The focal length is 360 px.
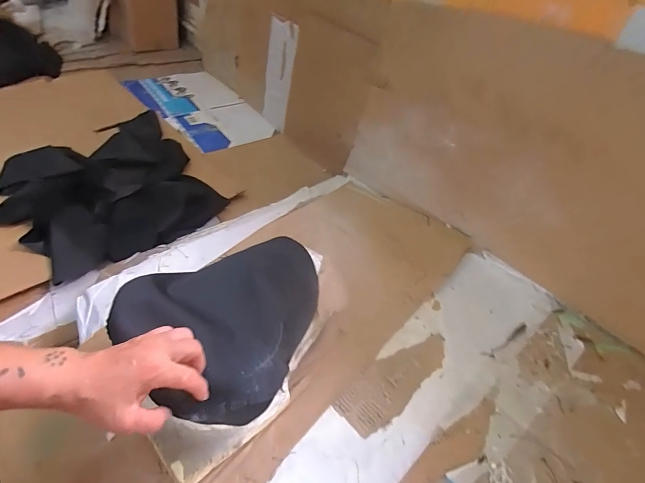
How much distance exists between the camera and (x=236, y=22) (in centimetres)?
147.1

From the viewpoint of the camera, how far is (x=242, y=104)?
4.934 ft

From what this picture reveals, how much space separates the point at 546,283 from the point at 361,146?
538 millimetres

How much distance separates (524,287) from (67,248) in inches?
39.77

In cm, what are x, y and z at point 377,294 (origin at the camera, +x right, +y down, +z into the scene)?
(10.4, 10.3, 72.0)

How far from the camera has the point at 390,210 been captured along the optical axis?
89.7cm

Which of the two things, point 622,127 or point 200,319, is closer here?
point 200,319

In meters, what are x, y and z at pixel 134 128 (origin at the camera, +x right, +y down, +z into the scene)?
(-0.659, -0.396, 1.206)

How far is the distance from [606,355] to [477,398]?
0.872 ft

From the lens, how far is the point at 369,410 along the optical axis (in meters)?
0.563

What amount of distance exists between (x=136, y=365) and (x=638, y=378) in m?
0.769

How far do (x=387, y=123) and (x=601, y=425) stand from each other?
2.365 ft

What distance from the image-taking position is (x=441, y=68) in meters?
0.815

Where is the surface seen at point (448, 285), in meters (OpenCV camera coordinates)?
(0.249, 0.088, 0.755)

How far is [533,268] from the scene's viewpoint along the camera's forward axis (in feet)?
2.612

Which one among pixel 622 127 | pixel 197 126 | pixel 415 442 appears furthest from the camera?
pixel 197 126

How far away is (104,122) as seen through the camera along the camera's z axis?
1223 millimetres

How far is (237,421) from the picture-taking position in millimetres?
450

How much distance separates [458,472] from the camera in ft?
1.689

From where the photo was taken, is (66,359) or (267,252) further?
(267,252)

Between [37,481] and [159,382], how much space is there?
32.1cm

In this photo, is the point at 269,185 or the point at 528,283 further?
the point at 269,185

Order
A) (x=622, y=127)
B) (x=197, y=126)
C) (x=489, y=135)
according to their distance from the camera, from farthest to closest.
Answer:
(x=197, y=126)
(x=489, y=135)
(x=622, y=127)
